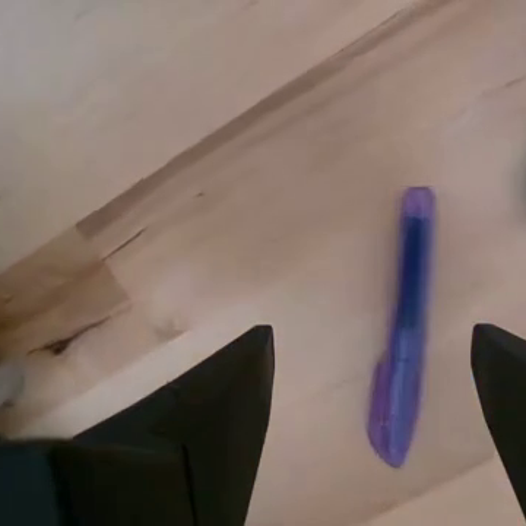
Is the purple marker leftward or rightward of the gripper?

right

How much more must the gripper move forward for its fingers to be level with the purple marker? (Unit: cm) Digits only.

3.7

